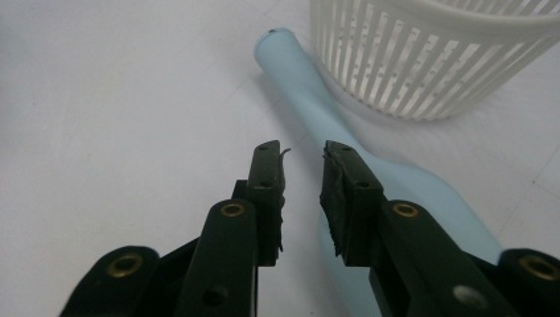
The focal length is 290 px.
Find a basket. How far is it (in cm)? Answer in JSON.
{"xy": [419, 56], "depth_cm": 12.2}
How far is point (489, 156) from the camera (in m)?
0.169
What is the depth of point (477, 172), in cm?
16.7
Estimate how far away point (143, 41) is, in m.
0.229
